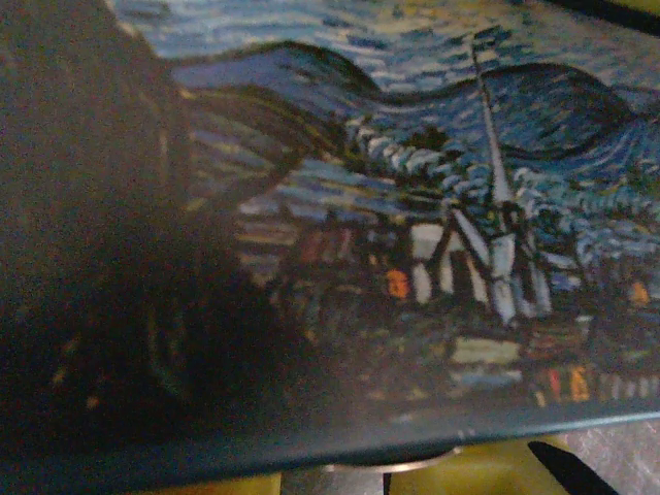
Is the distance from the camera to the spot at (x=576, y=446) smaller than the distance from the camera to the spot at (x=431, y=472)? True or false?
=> false
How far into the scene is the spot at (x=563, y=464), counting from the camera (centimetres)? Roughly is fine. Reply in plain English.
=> I'd estimate 6 cm.
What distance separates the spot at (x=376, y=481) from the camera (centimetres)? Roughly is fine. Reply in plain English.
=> Approximately 11 cm.
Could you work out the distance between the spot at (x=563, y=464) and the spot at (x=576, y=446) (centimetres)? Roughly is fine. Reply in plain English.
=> About 10 cm apart.
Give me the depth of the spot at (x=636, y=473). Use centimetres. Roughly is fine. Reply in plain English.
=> I'd estimate 14 cm.
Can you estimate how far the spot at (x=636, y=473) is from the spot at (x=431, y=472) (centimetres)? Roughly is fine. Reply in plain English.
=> About 14 cm.
